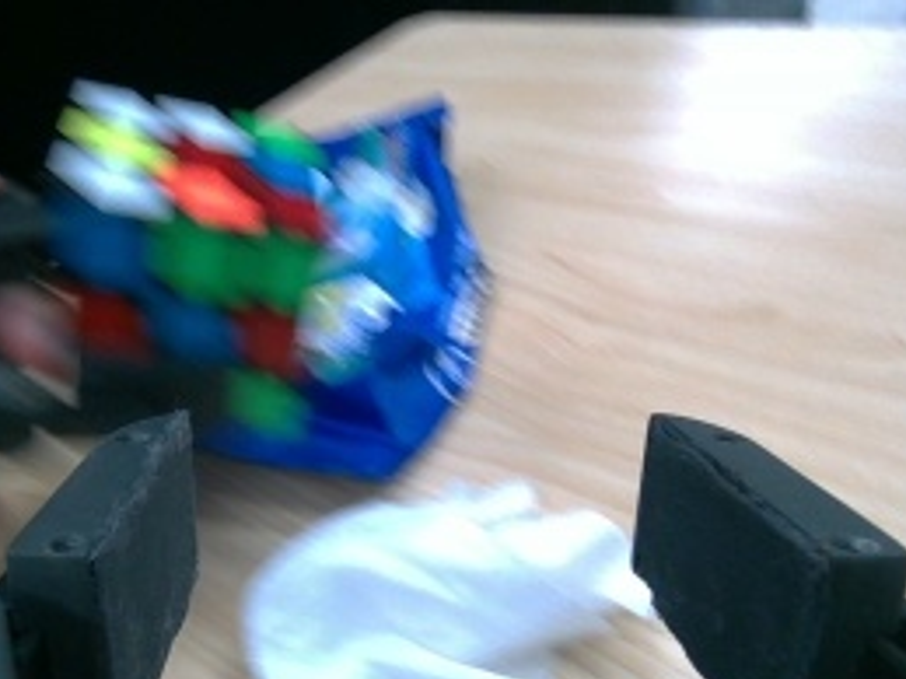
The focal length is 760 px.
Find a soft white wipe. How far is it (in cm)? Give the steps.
Pixel: (414, 607)
Edge pixels: (253, 667), (603, 618)
Size in the image = √((603 − 253)² + (667 − 618)²) = 353 px
Physical size ≈ 9.3 cm
Distance from the camera = focal length × physical size / size in the image = 760 × 9.3 / 353 = 20.0 cm
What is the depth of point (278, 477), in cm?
27.4
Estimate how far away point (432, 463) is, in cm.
26.0
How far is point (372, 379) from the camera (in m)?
0.25
